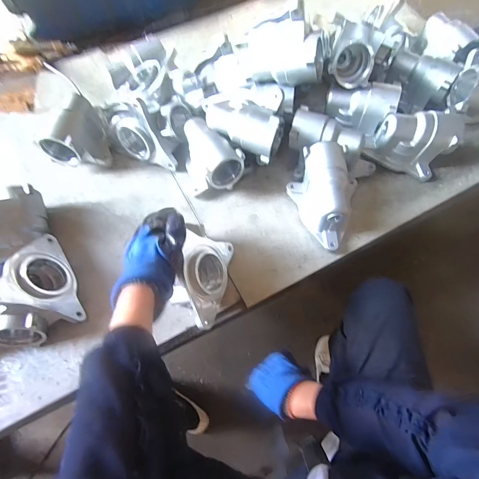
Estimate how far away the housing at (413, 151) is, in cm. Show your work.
Endpoints: (365, 143), (460, 143)
Actual size ≈ 19.0 cm
Apparent size = 460 − 365 = 95 px
Focal length ≈ 290 px
Distance = focal length × actual size / apparent size = 290 × 19.0 / 95 = 58.0 cm
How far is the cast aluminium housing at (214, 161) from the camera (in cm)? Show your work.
Endpoints: (198, 117), (198, 196)
Actual size ≈ 15.5 cm
Apparent size = 196 − 117 = 79 px
Distance = focal length × actual size / apparent size = 290 × 15.5 / 79 = 56.9 cm
